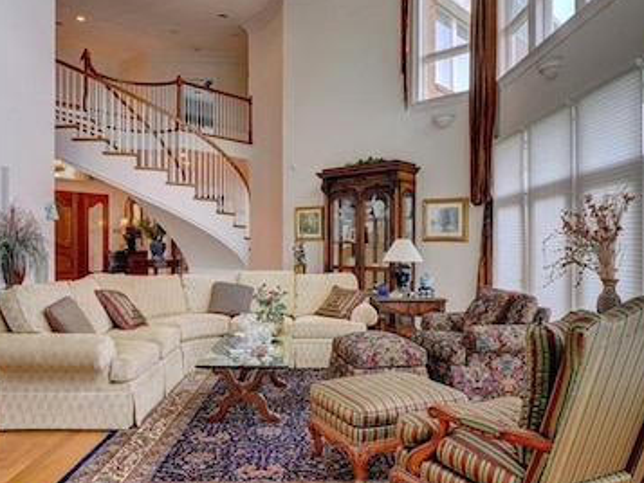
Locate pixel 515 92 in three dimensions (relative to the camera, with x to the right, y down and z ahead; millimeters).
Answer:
(2153, -1661, 5683)

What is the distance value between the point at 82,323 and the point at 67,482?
1.43 metres

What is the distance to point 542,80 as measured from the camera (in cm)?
508

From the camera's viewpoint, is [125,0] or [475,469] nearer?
[475,469]

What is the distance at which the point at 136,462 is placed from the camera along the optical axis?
2957 millimetres

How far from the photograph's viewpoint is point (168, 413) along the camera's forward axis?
381 centimetres

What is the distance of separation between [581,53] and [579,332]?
367 cm

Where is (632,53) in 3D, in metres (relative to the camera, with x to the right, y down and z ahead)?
(2.27, -1.38, 3.72)

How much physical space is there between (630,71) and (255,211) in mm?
6454

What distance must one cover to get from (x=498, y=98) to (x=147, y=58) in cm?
858

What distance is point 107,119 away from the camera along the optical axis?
316 inches

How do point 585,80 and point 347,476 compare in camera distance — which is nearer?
point 347,476

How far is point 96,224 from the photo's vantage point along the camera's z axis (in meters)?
12.3

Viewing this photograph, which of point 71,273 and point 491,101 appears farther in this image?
point 71,273

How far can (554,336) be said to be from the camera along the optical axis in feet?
5.76

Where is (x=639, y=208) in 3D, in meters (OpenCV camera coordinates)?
(2.30, -0.24, 3.69)

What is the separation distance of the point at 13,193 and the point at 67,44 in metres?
7.05

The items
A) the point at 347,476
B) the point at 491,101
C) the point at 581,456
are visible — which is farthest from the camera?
the point at 491,101

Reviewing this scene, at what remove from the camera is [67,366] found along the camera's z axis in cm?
339

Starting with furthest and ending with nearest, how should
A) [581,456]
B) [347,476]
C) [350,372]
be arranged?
[350,372] > [347,476] > [581,456]

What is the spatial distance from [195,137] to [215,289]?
379 centimetres

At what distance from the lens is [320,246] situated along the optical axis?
25.6ft

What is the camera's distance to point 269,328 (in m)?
3.94
